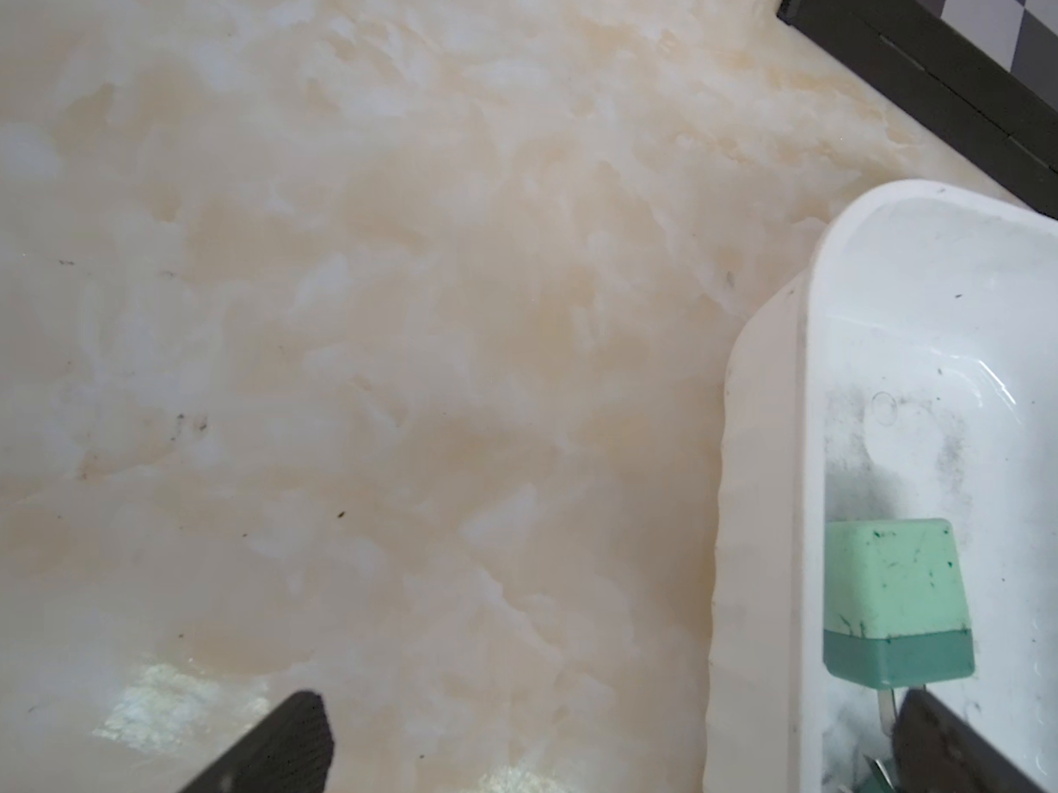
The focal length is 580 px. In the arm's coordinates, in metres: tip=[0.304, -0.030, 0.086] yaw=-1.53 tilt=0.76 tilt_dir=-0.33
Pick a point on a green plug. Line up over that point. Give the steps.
Green plug: at (894, 592)
Going straight down, the gripper lands at: (530, 649)
Offset right in the image ≈ 0.094 m
Offset up in the image ≈ 0.014 m
Image right, in the arm's axes = (cos(yaw), sin(yaw)) = (cos(-1.53), sin(-1.53)) = (0.041, -0.999)
Image up, in the arm's axes = (-sin(yaw), cos(yaw)) = (0.999, 0.041)
Move = offset right · image right + offset up · image up = 0.094 · (0.041, -0.999) + 0.014 · (0.999, 0.041) = (0.018, -0.093) m
Goal = tip + move = (0.304, -0.030) + (0.018, -0.093) = (0.322, -0.123) m
Length of the move = √(0.018² + (-0.093)²) = 0.095 m
Lined up already (within 0.02 m)? 0.095 ≥ 0.02, so no
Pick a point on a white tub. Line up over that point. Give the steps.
White tub: at (980, 377)
Going straight down, the gripper lands at: (530, 649)
Offset right in the image ≈ 0.180 m
Offset up in the image ≈ 0.089 m
Image right, in the arm's axes = (cos(yaw), sin(yaw)) = (cos(-1.53), sin(-1.53)) = (0.041, -0.999)
Image up, in the arm's axes = (-sin(yaw), cos(yaw)) = (0.999, 0.041)
Move = offset right · image right + offset up · image up = 0.180 · (0.041, -0.999) + 0.089 · (0.999, 0.041) = (0.096, -0.176) m
Goal = tip + move = (0.304, -0.030) + (0.096, -0.176) = (0.400, -0.206) m
Length of the move = √(0.096² + (-0.176)²) = 0.200 m
Lined up already (within 0.02 m)? 0.200 ≥ 0.02, so no
